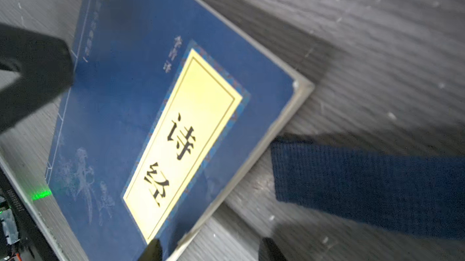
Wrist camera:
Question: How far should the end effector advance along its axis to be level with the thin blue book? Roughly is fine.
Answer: 3 cm

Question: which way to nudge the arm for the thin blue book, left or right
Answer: left

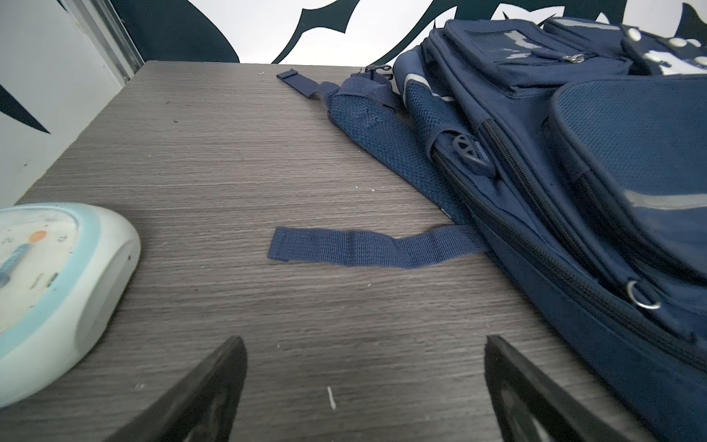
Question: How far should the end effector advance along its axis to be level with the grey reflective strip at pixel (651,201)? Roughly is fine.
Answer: 6 cm

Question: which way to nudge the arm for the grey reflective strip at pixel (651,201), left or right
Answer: right

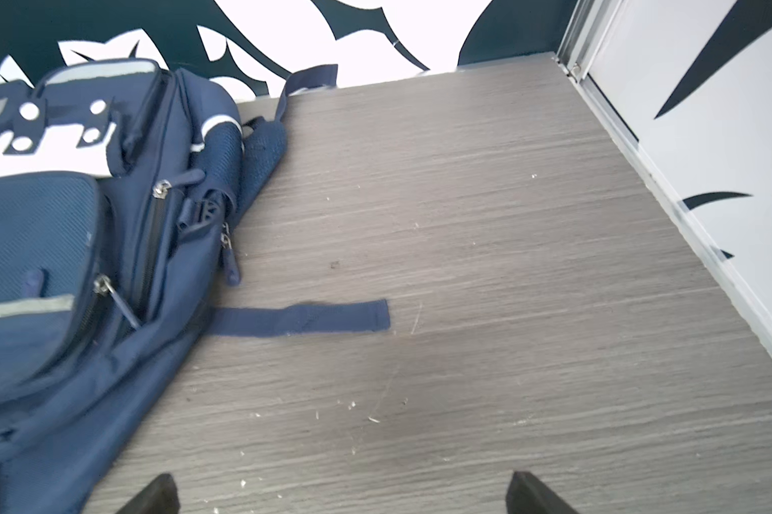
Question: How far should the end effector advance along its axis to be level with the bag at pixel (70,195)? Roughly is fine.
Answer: 19 cm

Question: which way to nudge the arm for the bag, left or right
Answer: left

